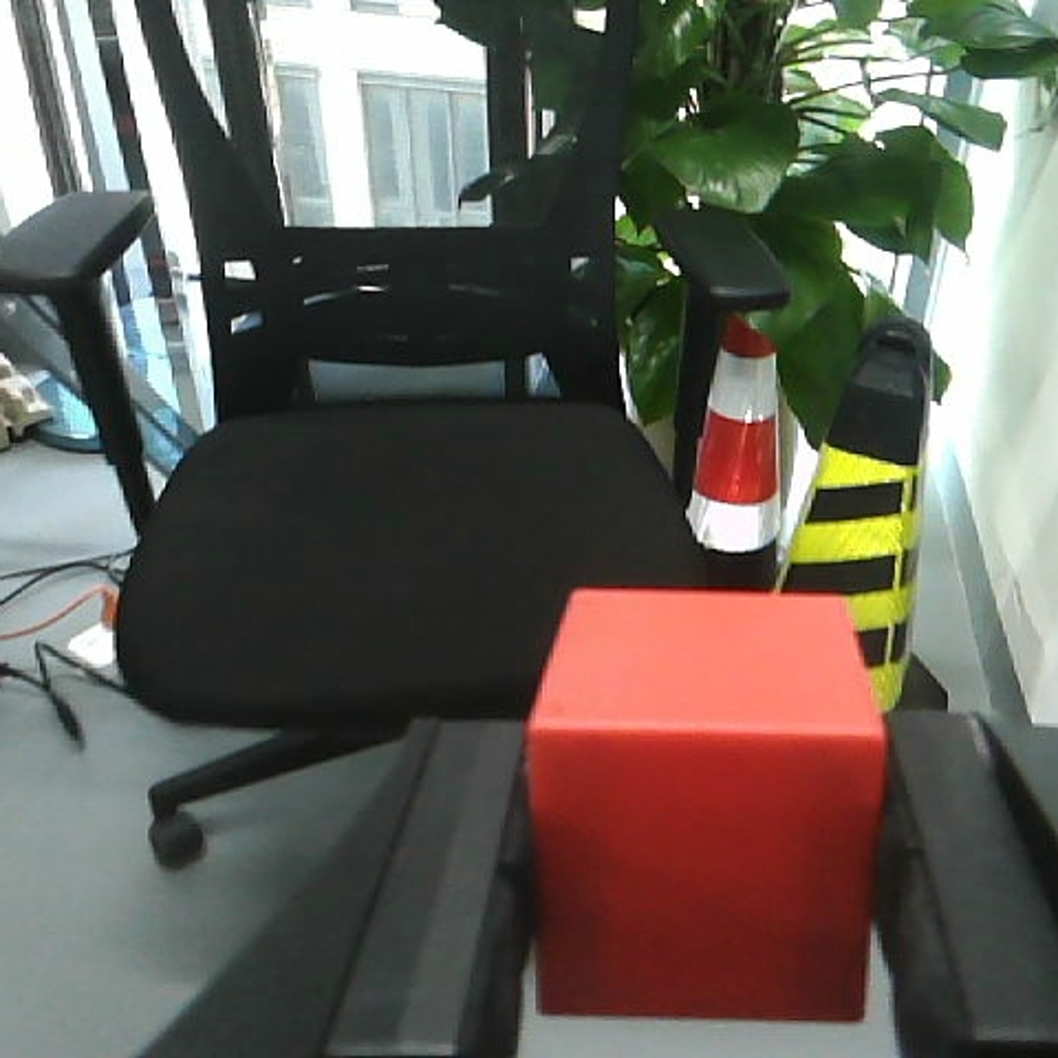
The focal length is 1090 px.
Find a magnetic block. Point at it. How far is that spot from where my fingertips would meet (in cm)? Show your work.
Where the fingertips would meet: pixel (695, 760), depth ≈ 12.0 cm
Magnetic block: pixel (704, 748), depth ≈ 9.3 cm
Forward = object depth - fingertip depth = 9.3 - 12.0 = -2.7 cm
Right of the fingertips ≈ 0.1 cm
Down from the fingertips ≈ -0.8 cm
Total distance = √(forward² + right² + down²) = √((-2.7)² + 0.1² + (-0.8)²) = 2.8 cm
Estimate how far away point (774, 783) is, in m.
0.096
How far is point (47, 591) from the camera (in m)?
1.623
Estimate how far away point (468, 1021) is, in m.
0.076
